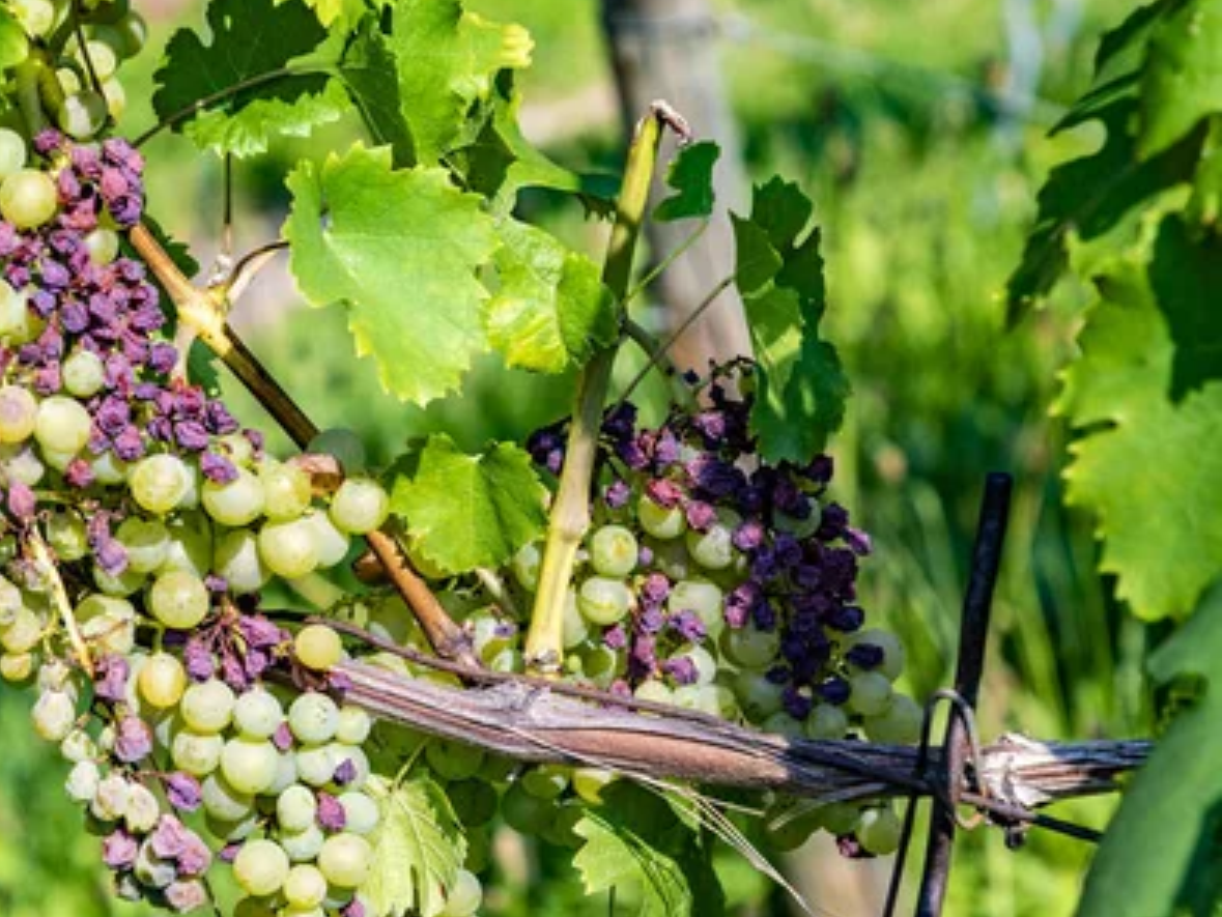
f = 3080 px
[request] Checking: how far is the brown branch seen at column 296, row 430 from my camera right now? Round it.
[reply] 82 cm
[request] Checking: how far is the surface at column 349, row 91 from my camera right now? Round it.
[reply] 81 cm
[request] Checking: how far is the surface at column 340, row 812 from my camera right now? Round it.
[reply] 80 cm
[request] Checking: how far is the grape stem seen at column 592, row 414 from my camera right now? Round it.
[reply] 81 cm
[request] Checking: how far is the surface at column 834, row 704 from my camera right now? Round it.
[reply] 83 cm
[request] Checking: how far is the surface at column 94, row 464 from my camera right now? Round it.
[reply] 77 cm
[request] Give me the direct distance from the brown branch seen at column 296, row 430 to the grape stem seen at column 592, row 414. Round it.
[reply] 8 cm
